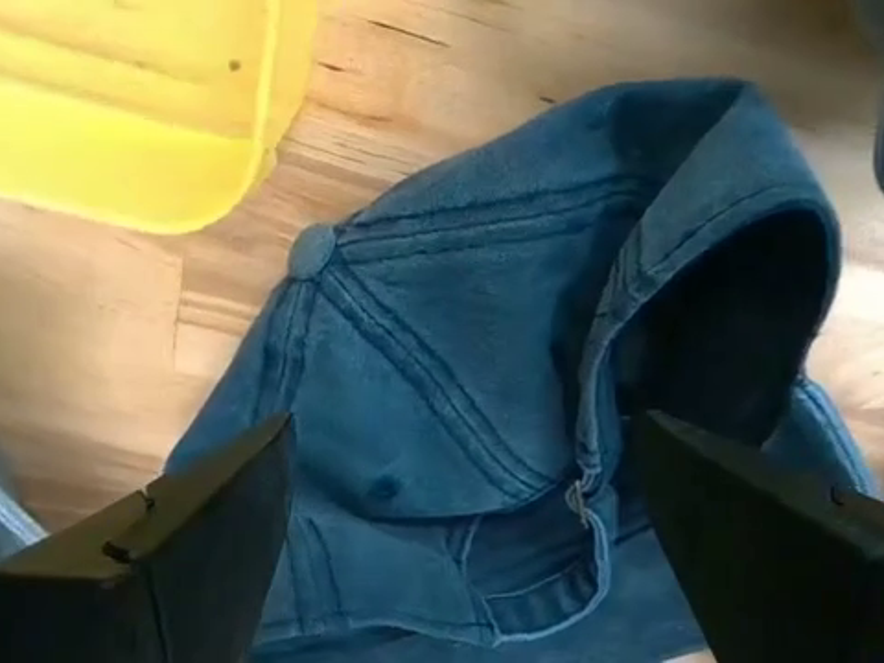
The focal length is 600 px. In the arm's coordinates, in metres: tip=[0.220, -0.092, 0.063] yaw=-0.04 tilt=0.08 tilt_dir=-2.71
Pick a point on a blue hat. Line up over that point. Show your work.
Blue hat: pixel (520, 389)
Going straight down, the gripper lands at: (471, 324)
Gap right in the picture: about 0.014 m
Gap up in the picture: about -0.018 m
Picture right, in the arm's axes = (cos(yaw), sin(yaw)) = (cos(-0.04), sin(-0.04)) = (0.999, -0.040)
Picture up, in the arm's axes = (-sin(yaw), cos(yaw)) = (0.040, 0.999)
Move = gap right * picture right + gap up * picture up = 0.014 * (0.999, -0.040) + (-0.018) * (0.040, 0.999) = (0.013, -0.019) m
New position = tip + move = (0.220, -0.092) + (0.013, -0.019) = (0.233, -0.111) m
Length of the move = sqrt(0.013^2 + (-0.019)^2) = 0.023 m
Already lined up (within 0.02 m)? 0.023 >= 0.02, so no
